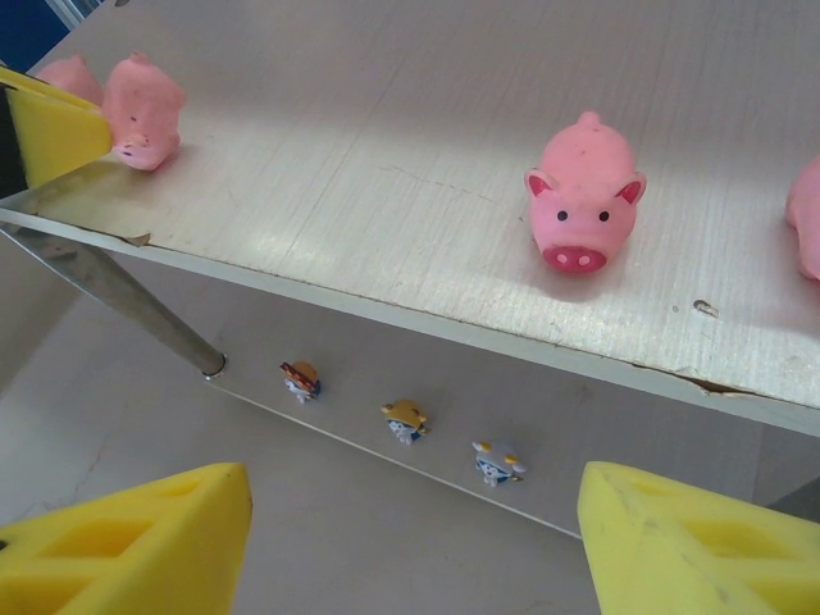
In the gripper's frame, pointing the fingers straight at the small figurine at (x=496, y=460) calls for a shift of 0.062 m to the right and 0.195 m down.
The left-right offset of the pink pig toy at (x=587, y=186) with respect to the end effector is 0.048 m to the right.
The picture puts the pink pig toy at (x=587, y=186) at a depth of 0.141 m.
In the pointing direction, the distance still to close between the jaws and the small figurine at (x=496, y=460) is 0.212 m.
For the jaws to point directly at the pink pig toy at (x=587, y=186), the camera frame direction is up.
